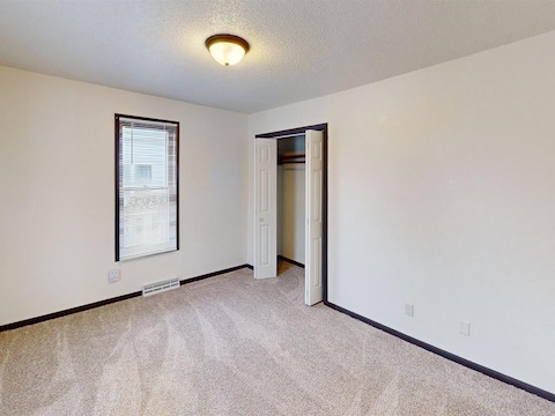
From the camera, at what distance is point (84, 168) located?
121 inches

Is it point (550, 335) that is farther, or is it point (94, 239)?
point (94, 239)

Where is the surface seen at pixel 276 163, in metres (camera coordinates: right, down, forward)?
(-0.03, -0.67, 4.49)

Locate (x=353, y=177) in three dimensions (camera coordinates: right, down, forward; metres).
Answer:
(0.80, -0.33, 3.26)

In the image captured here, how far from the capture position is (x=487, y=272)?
94.4 inches

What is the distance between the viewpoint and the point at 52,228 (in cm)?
288

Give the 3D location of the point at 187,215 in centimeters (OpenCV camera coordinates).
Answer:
(-124, 10, 401)

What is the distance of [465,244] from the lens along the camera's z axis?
2.50 m

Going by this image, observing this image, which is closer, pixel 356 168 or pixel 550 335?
pixel 550 335

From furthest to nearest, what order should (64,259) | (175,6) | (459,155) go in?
(64,259)
(459,155)
(175,6)

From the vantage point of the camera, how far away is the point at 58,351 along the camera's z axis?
237 cm

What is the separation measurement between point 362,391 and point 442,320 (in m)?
1.01

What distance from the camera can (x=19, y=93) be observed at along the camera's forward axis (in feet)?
8.63

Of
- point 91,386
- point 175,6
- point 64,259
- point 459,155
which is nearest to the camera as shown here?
point 175,6

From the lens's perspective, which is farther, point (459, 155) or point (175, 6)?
point (459, 155)

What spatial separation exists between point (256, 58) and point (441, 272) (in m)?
2.38

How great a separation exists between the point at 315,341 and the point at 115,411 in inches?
64.8

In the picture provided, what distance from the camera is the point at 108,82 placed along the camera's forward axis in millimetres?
3018

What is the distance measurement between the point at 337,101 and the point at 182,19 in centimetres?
198

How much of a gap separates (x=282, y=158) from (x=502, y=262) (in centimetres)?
324

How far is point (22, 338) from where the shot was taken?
2.54 metres

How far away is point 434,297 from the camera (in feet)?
8.82

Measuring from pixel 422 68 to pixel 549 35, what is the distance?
798mm
